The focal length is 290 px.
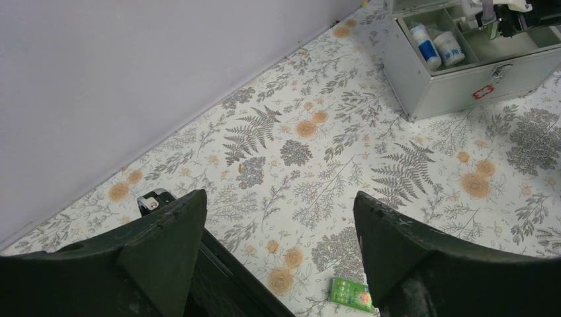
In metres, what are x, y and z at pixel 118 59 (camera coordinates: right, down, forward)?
(-0.257, -0.160, 0.441)

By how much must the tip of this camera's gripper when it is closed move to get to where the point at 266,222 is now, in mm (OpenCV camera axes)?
(-25, 87, 341)

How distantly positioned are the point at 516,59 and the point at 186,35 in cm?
54.3

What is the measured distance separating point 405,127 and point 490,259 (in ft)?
1.75

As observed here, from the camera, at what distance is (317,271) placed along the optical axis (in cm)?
44.6

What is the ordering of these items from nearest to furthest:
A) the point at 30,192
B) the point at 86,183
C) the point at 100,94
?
1. the point at 100,94
2. the point at 30,192
3. the point at 86,183

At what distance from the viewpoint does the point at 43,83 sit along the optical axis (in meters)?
0.40

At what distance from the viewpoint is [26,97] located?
39.6cm

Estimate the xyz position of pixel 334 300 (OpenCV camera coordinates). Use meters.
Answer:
(0.076, 0.202, 0.410)

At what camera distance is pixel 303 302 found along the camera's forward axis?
428 millimetres

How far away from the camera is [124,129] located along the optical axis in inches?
20.89

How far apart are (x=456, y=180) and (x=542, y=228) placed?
0.14 meters

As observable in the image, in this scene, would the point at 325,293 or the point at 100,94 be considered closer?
the point at 325,293

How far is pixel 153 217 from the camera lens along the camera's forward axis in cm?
10.2

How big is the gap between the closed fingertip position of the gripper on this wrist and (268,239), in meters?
0.35

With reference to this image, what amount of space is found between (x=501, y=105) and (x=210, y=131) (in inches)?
22.99

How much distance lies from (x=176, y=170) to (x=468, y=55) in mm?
567

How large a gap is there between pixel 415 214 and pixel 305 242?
190mm

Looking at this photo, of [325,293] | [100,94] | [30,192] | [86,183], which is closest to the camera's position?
[325,293]

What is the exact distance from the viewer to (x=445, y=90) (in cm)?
48.3

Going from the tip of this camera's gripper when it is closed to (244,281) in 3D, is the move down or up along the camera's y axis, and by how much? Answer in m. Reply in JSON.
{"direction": "down", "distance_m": 0.084}

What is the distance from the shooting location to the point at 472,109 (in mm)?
552

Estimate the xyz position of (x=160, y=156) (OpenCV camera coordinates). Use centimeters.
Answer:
(-24.8, -1.1, 57.9)

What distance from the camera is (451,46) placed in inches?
18.77

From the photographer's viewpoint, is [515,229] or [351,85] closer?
[515,229]

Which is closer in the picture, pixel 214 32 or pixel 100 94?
pixel 100 94

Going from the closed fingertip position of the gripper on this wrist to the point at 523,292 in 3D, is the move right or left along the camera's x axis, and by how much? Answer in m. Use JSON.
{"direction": "right", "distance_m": 0.043}
